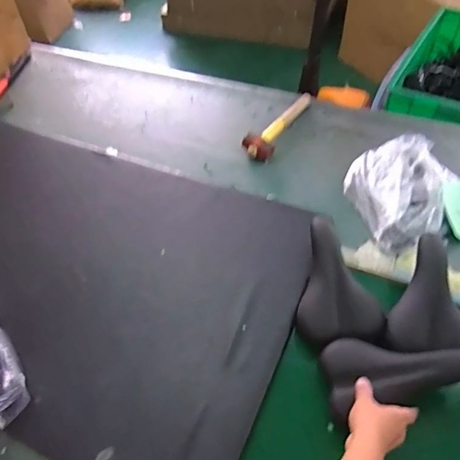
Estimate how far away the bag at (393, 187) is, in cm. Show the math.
Edges: (383, 143), (441, 234)
Physical size: about 25.3 cm
Size in pixels = sqrt((441 - 383)^2 + (234 - 143)^2) = 108 px
Focal length: about 410 px
Distance = focal length * physical size / size in pixels = 410 * 25.3 / 108 = 96.0 cm
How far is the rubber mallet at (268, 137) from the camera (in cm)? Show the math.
Edges: (242, 147), (311, 96)
Physical size: about 23.9 cm
Size in pixels = sqrt((311 - 242)^2 + (147 - 96)^2) = 86 px
Distance = focal length * physical size / size in pixels = 410 * 23.9 / 86 = 113.9 cm
